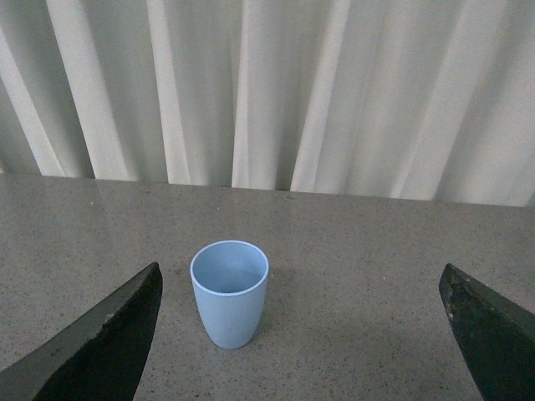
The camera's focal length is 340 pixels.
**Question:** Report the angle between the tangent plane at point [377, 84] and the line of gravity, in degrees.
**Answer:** 2

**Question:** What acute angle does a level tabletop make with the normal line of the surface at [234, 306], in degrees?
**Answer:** 8

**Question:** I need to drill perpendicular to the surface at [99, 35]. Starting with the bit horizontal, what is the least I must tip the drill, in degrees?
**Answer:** 1

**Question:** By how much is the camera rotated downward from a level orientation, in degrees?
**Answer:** 31

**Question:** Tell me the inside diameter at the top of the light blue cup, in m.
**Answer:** 0.08

